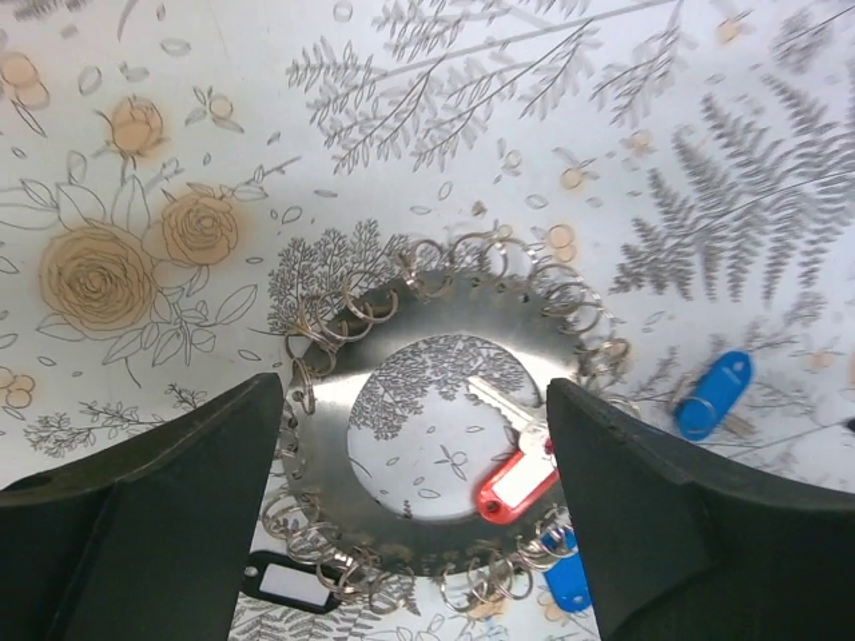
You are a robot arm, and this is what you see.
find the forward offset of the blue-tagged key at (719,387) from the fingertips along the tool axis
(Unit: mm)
52
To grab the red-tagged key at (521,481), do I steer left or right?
right
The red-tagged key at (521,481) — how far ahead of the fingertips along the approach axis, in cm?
1.5
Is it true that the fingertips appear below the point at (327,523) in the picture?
no
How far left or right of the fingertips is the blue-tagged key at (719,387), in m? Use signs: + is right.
+0.142
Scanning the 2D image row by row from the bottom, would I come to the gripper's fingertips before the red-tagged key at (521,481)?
no
